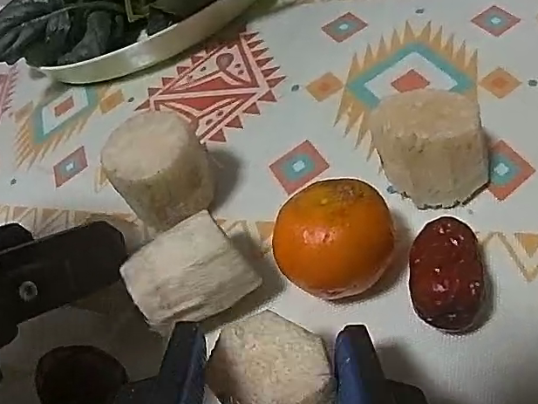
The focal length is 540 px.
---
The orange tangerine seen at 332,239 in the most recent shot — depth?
135 millimetres.
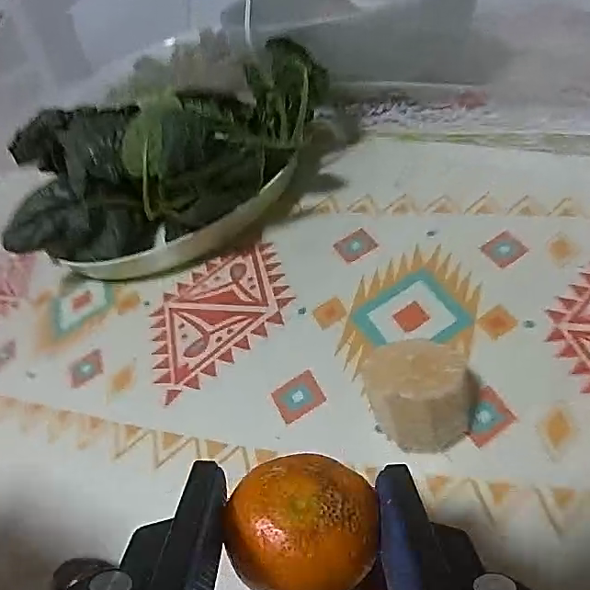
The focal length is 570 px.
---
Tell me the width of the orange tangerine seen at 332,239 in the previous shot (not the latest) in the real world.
I'd put it at 34 millimetres.
